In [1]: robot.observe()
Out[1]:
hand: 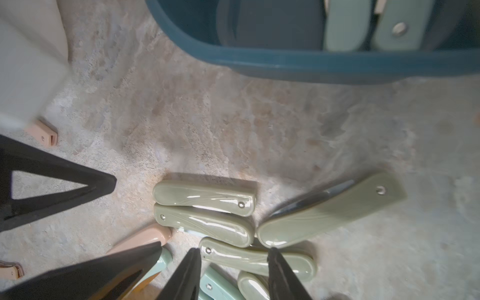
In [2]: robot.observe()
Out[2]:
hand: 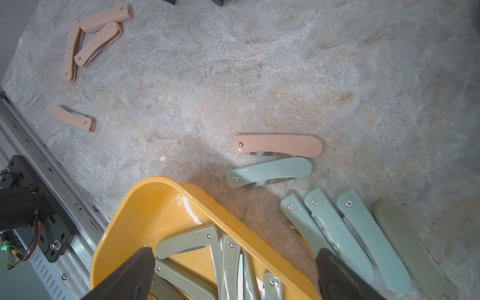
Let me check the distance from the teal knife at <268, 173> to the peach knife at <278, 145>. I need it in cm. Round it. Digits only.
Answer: 3
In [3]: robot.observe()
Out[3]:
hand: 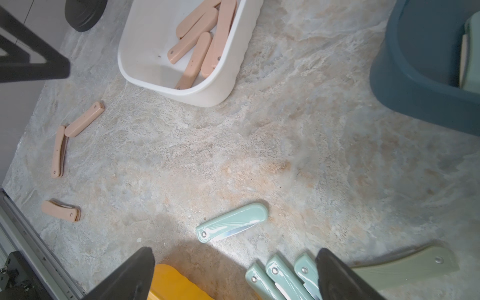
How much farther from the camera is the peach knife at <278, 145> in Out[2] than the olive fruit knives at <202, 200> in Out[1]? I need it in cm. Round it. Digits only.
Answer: 4
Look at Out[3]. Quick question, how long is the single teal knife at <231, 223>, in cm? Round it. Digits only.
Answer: 10
